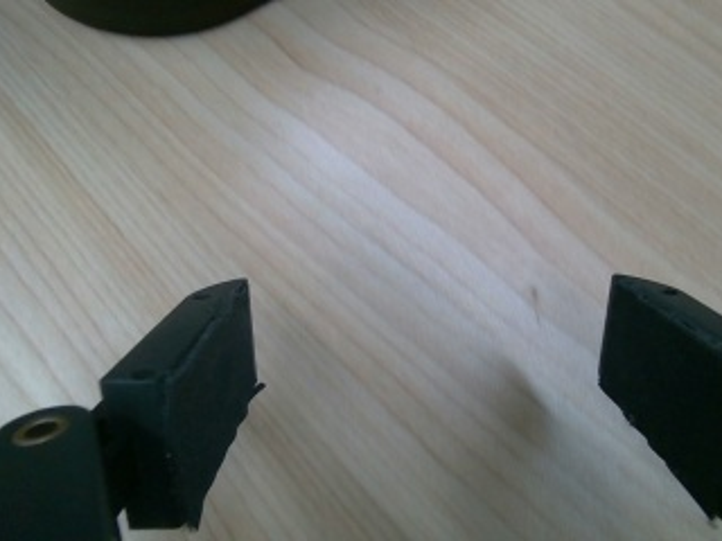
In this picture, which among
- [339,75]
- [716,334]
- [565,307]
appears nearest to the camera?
[716,334]

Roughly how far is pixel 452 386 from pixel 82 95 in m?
0.13

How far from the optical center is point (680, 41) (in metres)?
0.17

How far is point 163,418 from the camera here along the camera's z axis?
0.06 meters

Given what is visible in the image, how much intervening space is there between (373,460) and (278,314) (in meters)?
0.04

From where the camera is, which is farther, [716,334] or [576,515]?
[576,515]

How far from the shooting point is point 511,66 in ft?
0.51

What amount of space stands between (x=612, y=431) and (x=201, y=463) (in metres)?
0.09

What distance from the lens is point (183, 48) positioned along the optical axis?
149 millimetres

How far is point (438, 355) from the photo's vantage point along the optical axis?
11.7cm

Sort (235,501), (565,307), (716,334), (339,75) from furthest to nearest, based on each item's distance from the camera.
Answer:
(339,75) > (565,307) > (235,501) > (716,334)

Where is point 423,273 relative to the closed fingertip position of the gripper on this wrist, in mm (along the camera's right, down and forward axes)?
(1, -8, 13)

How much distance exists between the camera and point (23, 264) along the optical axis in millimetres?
120

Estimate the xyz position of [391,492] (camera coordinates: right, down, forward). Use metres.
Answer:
(0.007, 0.048, 0.105)

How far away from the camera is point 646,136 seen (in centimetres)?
14.8

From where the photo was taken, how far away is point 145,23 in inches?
5.67

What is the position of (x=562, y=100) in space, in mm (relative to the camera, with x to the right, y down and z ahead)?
(64, -54, 152)

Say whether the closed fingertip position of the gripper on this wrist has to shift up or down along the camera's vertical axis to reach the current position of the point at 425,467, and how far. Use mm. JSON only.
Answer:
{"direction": "down", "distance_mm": 35}

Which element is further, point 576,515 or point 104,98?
point 104,98

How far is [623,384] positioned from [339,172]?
0.09m

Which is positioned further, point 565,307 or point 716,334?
point 565,307

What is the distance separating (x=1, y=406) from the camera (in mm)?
108

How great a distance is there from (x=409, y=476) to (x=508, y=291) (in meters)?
0.05

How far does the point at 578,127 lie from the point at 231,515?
0.14m

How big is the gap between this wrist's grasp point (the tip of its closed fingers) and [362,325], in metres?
0.02

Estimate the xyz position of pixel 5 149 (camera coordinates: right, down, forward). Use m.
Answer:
(-0.092, -0.031, 0.131)

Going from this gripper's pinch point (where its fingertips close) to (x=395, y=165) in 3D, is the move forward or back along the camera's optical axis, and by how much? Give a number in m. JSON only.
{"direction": "forward", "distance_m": 0.026}
